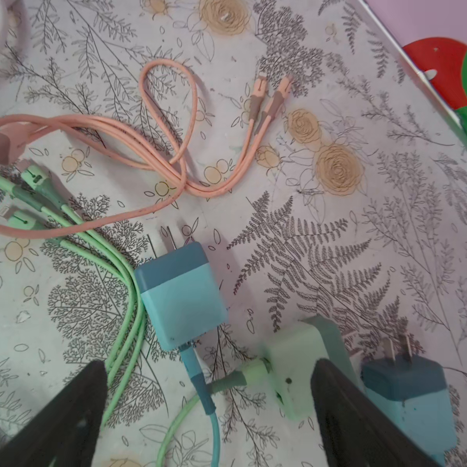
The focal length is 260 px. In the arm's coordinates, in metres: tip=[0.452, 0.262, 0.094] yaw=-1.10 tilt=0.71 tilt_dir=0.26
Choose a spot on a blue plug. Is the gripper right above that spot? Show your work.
Blue plug: pixel (181, 294)
Where the gripper would land: (188, 346)
Offset right in the picture ≈ -0.006 m
Offset up in the picture ≈ 0.026 m
Picture right, in the arm's axes = (cos(yaw), sin(yaw)) = (cos(-1.10), sin(-1.10)) = (0.454, -0.891)
Picture up, in the arm's axes = (-sin(yaw), cos(yaw)) = (0.891, 0.454)
Move = offset right × picture right + offset up × picture up = -0.006 × (0.454, -0.891) + 0.026 × (0.891, 0.454) = (0.020, 0.017) m
Goal = tip + move = (0.452, 0.262) + (0.020, 0.017) = (0.472, 0.279) m
Distance to move = √(0.020² + 0.017²) = 0.026 m
Lined up (within 0.02 m)? 0.026 ≥ 0.02, so no
